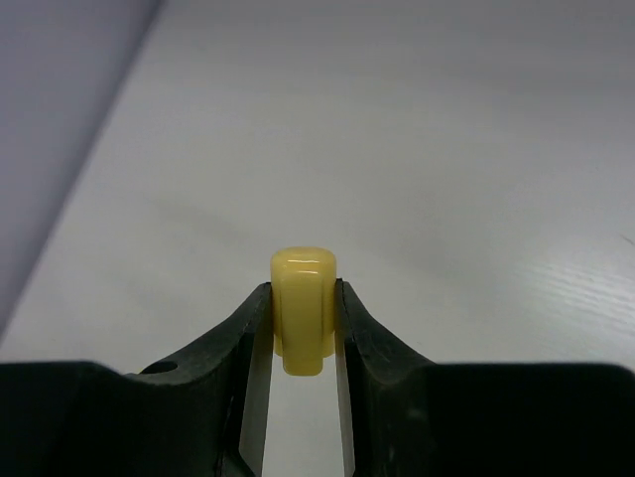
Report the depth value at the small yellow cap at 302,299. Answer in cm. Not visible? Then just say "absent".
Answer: 13.6 cm.
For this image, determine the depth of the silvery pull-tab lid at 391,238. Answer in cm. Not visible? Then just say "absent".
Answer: absent
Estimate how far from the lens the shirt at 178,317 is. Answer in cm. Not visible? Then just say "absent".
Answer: absent
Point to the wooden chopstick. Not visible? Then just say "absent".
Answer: absent
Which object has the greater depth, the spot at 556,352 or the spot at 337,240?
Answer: The spot at 337,240.
